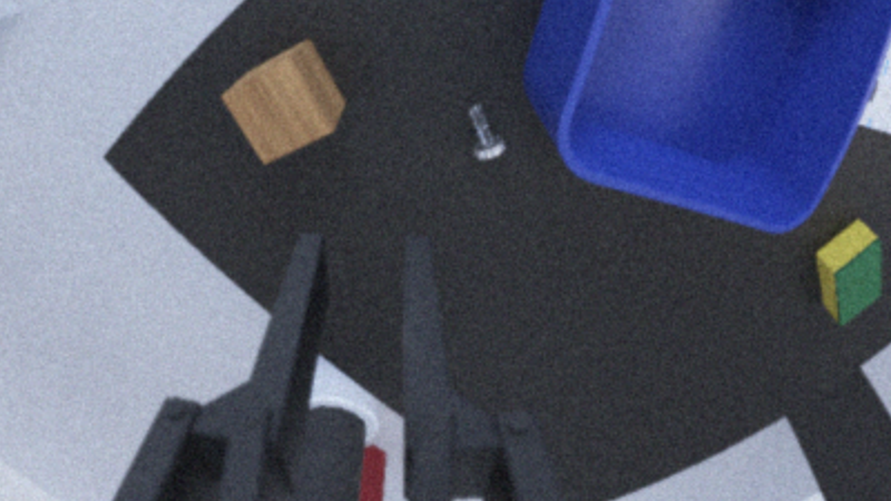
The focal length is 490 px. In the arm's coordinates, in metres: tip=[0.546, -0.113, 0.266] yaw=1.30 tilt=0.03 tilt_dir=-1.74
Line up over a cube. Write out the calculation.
Cube: at (286, 103)
Going straight down, the gripper lands at: (395, 79)
Offset right in the picture ≈ -0.056 m
Offset up in the picture ≈ 0.001 m
Picture right, in the arm's axes = (cos(yaw), sin(yaw)) = (cos(1.30), sin(1.30)) = (0.267, 0.964)
Picture up, in the arm's axes = (-sin(yaw), cos(yaw)) = (-0.964, 0.267)
Move = offset right · picture right + offset up · picture up = -0.056 · (0.267, 0.964) + 0.001 · (-0.964, 0.267) = (-0.016, -0.054) m
New position = tip + move = (0.546, -0.113) + (-0.016, -0.054) = (0.530, -0.167) m
Length of the move = √((-0.016)² + (-0.054)²) = 0.056 m
Lined up to begin with (within 0.02 m)? 0.056 ≥ 0.02, so no
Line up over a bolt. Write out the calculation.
Bolt: at (484, 139)
Going straight down, the gripper lands at: (395, 79)
Offset right in the picture ≈ 0.056 m
Offset up in the picture ≈ -0.032 m
Picture right, in the arm's axes = (cos(yaw), sin(yaw)) = (cos(1.30), sin(1.30)) = (0.267, 0.964)
Picture up, in the arm's axes = (-sin(yaw), cos(yaw)) = (-0.964, 0.267)
Move = offset right · picture right + offset up · picture up = 0.056 · (0.267, 0.964) + (-0.032) · (-0.964, 0.267) = (0.046, 0.045) m
New position = tip + move = (0.546, -0.113) + (0.046, 0.045) = (0.592, -0.068) m
Length of the move = √(0.046² + 0.045²) = 0.064 m
Lined up to begin with (within 0.02 m)? 0.064 ≥ 0.02, so no
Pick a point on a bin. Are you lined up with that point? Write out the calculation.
Bin: at (718, 1)
Going straight down, the gripper lands at: (395, 79)
Offset right in the picture ≈ 0.205 m
Offset up in the picture ≈ 0.070 m
Picture right, in the arm's axes = (cos(yaw), sin(yaw)) = (cos(1.30), sin(1.30)) = (0.267, 0.964)
Picture up, in the arm's axes = (-sin(yaw), cos(yaw)) = (-0.964, 0.267)
Move = offset right · picture right + offset up · picture up = 0.205 · (0.267, 0.964) + 0.070 · (-0.964, 0.267) = (-0.013, 0.216) m
New position = tip + move = (0.546, -0.113) + (-0.013, 0.216) = (0.533, 0.103) m
Length of the move = √((-0.013)² + 0.216²) = 0.216 m
Lined up (within 0.02 m)? 0.216 ≥ 0.02, so no
